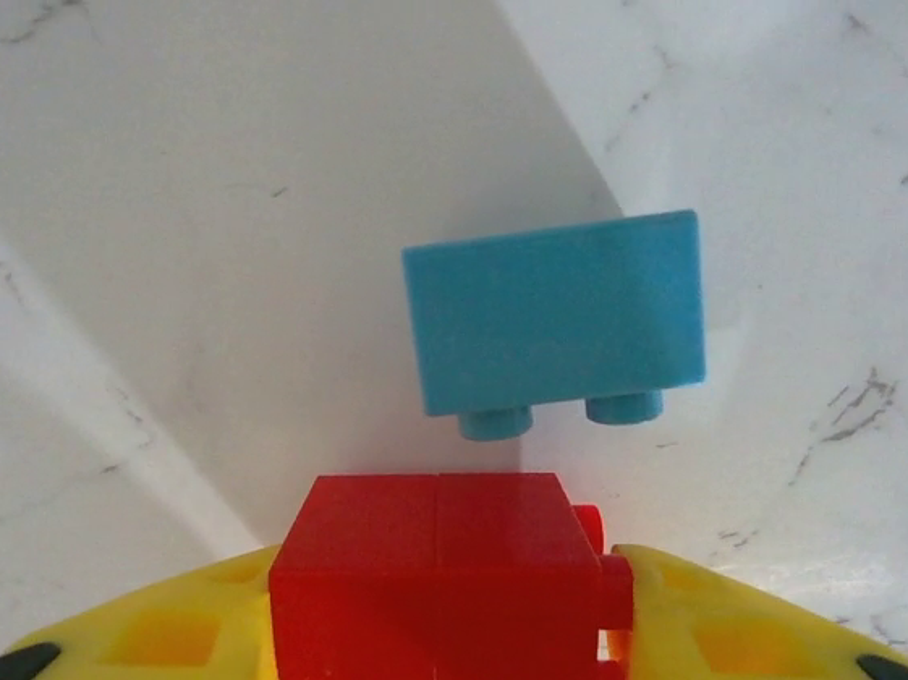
Claim one: the red lego near 442,603 sits left of the blue brick near 586,311. Claim two: the red lego near 442,603 sits right of the blue brick near 586,311. Which claim is true, the second claim or the first claim?
the first claim
Sweeping your gaze down the frame from its upper edge, which would you notice first, the blue brick near 586,311 or the red lego near 442,603?
the blue brick
To move the view from the blue brick near 586,311 over to the red lego near 442,603, should the camera pan left or right?
left
